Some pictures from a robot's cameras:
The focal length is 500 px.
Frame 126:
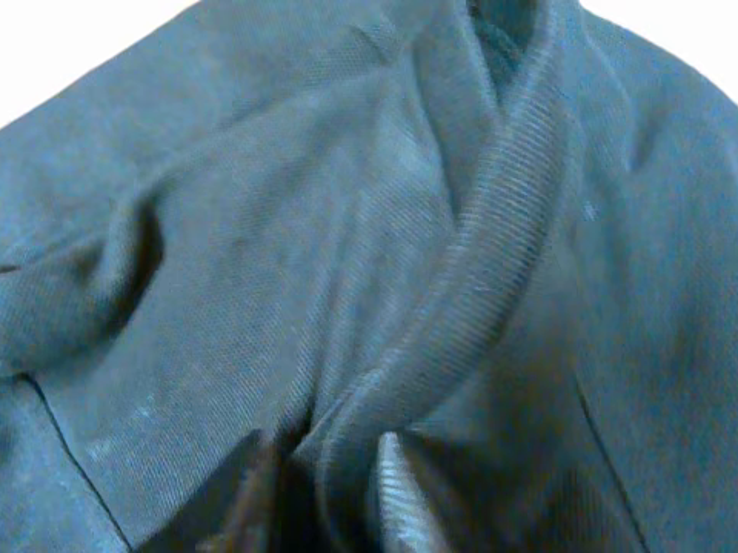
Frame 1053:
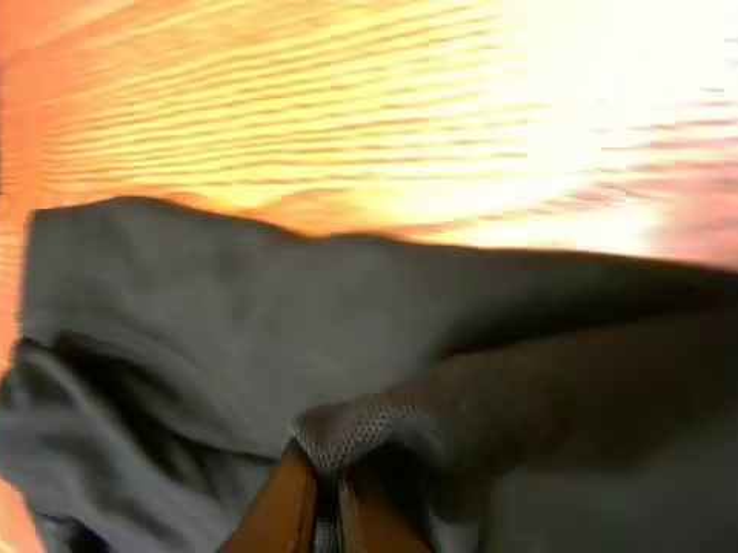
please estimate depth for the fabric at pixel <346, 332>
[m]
0.175

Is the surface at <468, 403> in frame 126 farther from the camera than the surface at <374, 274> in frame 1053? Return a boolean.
False

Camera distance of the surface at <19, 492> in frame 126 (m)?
0.117

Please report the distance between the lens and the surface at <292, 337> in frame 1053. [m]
0.186

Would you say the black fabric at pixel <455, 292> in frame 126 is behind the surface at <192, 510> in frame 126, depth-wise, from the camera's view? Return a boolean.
True

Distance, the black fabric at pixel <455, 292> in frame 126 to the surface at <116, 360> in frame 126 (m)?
0.086

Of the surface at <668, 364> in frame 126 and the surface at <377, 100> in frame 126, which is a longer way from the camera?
surface at <377, 100> in frame 126

